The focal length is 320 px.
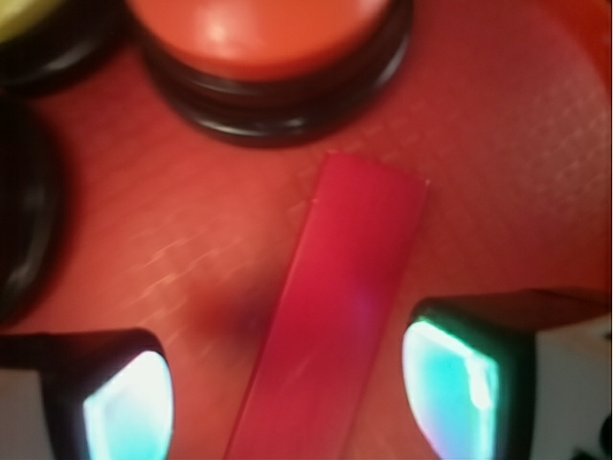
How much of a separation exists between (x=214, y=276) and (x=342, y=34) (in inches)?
3.06

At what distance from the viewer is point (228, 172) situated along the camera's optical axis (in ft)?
0.338

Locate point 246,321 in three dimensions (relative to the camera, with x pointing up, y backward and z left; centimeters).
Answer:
(-2.7, -9.9, 1.4)

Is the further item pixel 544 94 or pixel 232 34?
pixel 544 94

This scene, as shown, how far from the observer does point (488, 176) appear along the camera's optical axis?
0.322 ft

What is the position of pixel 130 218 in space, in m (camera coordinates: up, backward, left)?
(0.006, -0.105, 0.054)

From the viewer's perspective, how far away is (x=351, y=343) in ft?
0.280

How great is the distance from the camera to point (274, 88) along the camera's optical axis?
3.38 inches

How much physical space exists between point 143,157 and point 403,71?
0.092 meters

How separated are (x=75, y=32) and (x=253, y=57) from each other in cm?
6.7

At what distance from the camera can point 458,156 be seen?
0.325ft

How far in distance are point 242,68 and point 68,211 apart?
0.075 metres

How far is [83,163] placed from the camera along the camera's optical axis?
0.105 metres

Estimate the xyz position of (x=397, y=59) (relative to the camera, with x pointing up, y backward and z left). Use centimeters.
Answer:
(5.6, -9.8, -3.4)

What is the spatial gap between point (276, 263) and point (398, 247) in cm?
3.7

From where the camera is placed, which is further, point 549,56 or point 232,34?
point 549,56

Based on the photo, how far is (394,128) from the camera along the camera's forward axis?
10.1 cm

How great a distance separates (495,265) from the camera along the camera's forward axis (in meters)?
0.096

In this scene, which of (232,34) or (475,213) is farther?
(475,213)

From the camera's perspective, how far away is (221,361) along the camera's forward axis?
0.324 feet
